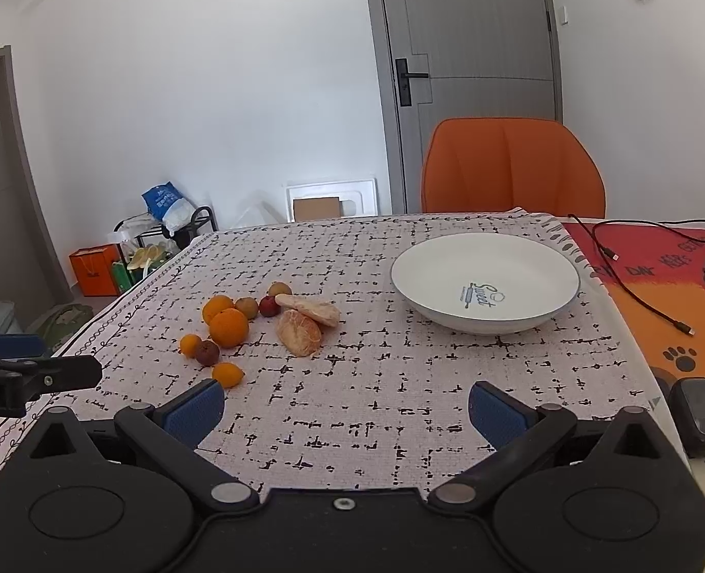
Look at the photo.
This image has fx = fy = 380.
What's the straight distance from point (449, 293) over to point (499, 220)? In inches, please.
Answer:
10.6 in
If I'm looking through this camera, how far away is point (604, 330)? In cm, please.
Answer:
32.6 cm
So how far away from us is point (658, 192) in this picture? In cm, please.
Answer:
86.1 cm
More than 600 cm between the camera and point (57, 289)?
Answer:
no
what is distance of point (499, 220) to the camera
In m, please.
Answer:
0.616 m
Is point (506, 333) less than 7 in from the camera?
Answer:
no
